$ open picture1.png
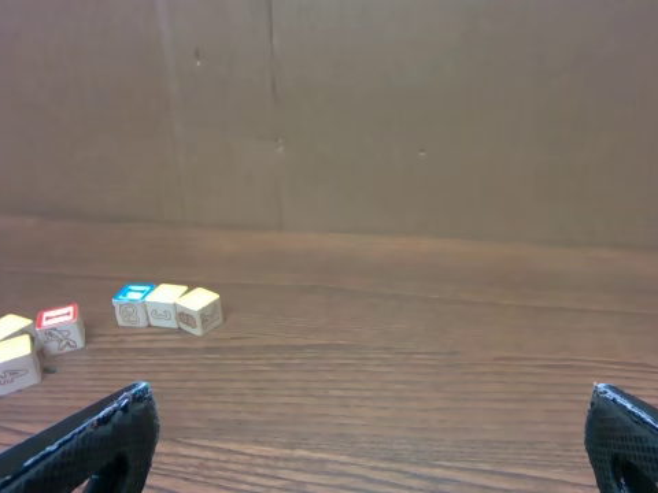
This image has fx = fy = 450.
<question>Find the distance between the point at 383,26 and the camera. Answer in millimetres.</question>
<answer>520 mm</answer>
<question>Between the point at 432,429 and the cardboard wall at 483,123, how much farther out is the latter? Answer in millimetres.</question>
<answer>231 mm</answer>
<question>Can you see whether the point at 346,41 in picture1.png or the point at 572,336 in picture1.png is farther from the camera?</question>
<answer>the point at 346,41 in picture1.png</answer>
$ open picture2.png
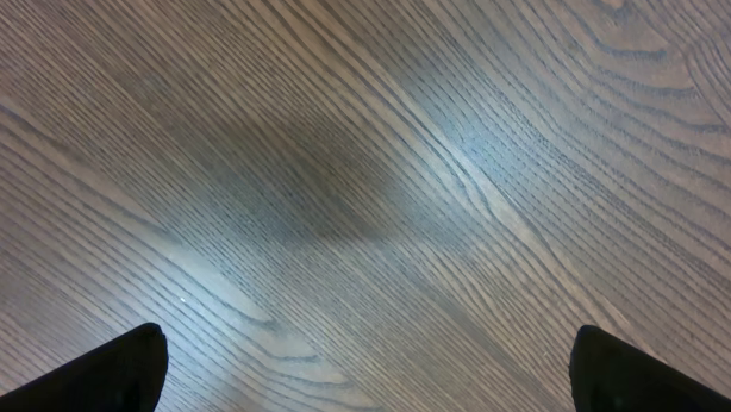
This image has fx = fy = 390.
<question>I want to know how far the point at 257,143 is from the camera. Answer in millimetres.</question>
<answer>228 mm</answer>
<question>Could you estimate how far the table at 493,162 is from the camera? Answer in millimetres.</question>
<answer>233 mm</answer>
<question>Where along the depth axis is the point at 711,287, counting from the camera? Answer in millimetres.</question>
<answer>257 mm</answer>
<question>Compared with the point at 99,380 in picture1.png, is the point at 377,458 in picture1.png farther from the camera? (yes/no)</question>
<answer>no</answer>
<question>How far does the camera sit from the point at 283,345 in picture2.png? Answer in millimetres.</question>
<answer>260 mm</answer>
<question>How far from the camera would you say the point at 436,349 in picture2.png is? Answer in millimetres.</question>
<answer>262 mm</answer>
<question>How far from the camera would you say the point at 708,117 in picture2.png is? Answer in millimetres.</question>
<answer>231 mm</answer>
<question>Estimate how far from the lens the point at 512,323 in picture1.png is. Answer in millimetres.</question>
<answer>426 mm</answer>
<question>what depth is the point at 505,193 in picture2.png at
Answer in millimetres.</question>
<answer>238 mm</answer>
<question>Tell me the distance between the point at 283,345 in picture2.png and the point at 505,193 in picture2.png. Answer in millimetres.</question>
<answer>176 mm</answer>
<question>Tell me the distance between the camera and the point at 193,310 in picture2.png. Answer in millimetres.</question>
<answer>252 mm</answer>
